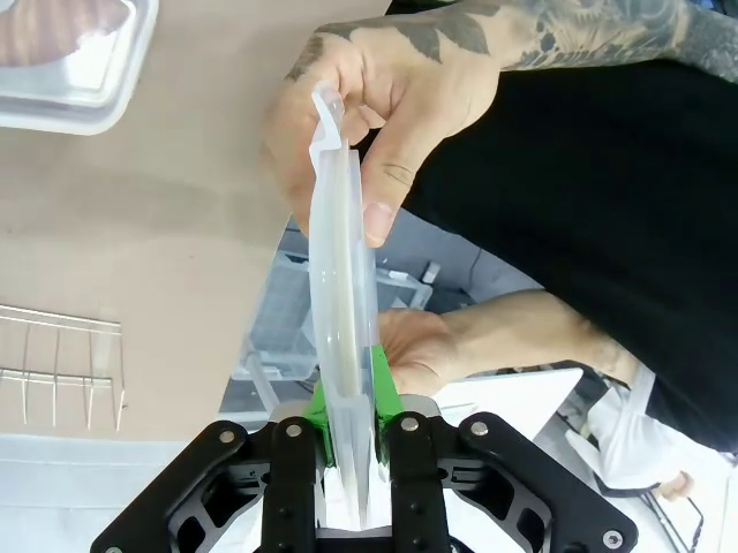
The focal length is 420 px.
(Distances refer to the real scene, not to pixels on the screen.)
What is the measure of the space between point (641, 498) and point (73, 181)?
4.27m

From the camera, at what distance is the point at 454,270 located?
201.2 centimetres

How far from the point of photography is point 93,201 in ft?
1.07

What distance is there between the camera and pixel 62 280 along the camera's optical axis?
347 mm

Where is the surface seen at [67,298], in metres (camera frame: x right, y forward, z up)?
(-0.323, 0.359, -0.015)

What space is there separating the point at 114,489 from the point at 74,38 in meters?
1.62

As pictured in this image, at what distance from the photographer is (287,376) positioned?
1735 millimetres

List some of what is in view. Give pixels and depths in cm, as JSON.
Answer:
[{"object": "translucent lid", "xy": [341, 345], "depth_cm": 11.0}]

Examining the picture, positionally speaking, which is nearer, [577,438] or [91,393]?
[91,393]

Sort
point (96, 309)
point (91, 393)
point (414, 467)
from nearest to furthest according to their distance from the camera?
point (414, 467), point (96, 309), point (91, 393)

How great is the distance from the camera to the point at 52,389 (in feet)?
1.30

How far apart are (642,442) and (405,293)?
7.632 feet

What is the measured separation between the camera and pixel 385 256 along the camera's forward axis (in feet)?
5.75

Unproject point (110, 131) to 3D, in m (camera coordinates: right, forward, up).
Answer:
(-0.235, 0.304, 0.136)

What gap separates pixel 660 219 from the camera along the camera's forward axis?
286mm

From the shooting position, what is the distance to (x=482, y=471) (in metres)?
0.10

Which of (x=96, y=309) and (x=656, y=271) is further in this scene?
(x=96, y=309)

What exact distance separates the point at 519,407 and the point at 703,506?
3.18 meters
